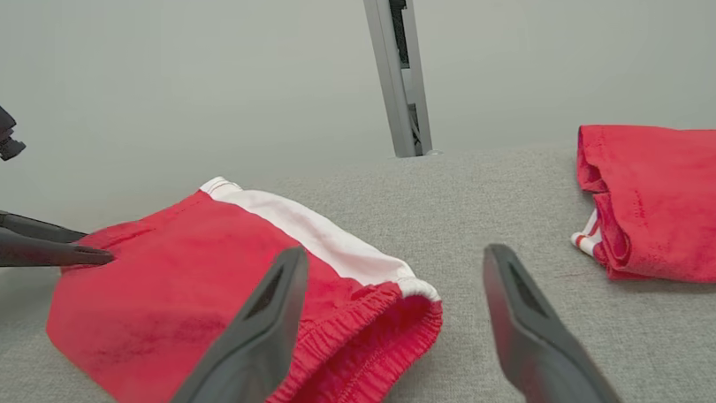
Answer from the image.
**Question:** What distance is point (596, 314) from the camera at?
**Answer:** I'd say 21.5 cm.

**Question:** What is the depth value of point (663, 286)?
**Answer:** Point (663, 286) sits about 22.0 cm away.

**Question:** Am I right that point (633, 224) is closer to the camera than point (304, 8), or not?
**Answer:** Yep.

